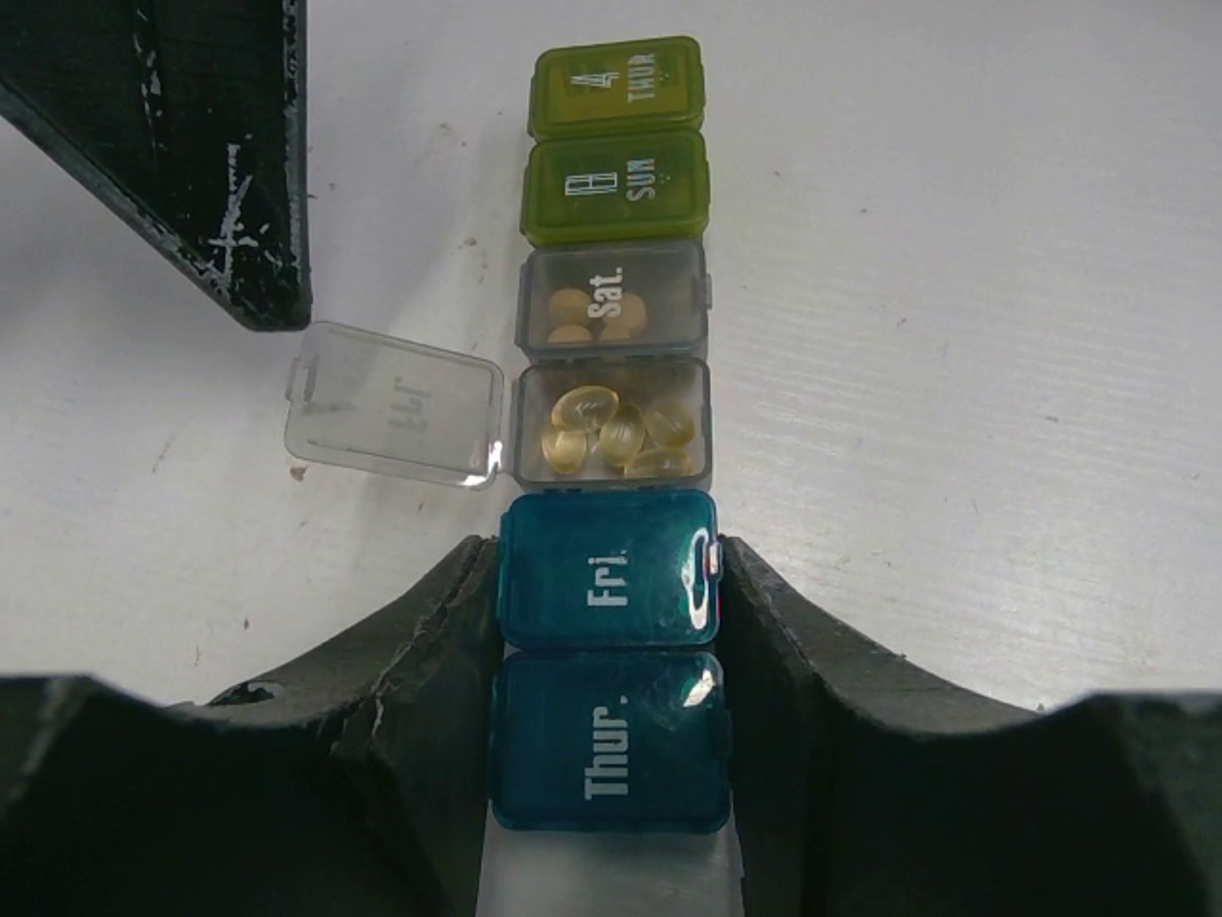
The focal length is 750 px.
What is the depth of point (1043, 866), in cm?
3.8
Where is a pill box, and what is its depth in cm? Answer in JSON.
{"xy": [608, 740], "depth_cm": 12.1}
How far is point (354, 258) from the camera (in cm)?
19.6
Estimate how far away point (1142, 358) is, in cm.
16.0
